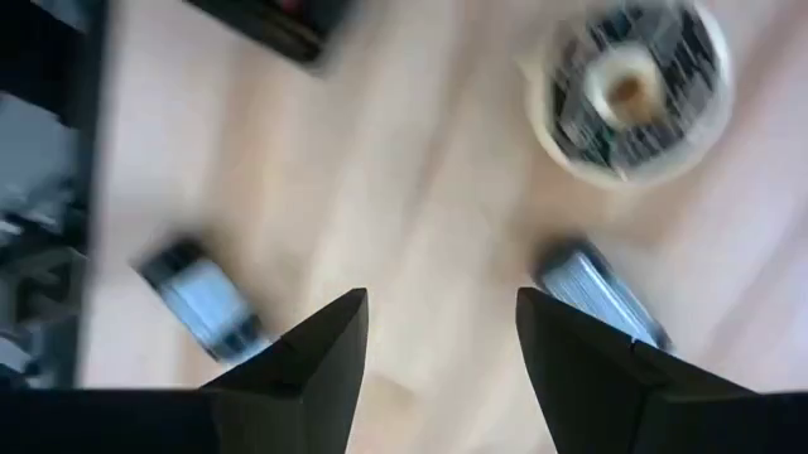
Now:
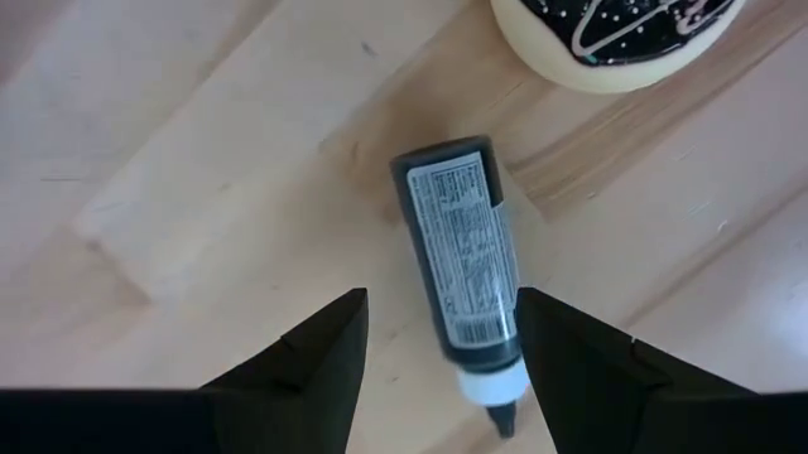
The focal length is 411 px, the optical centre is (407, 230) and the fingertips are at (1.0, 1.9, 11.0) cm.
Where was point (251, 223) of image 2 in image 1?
[457, 330]
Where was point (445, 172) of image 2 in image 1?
[565, 271]
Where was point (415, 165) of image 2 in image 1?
[545, 270]
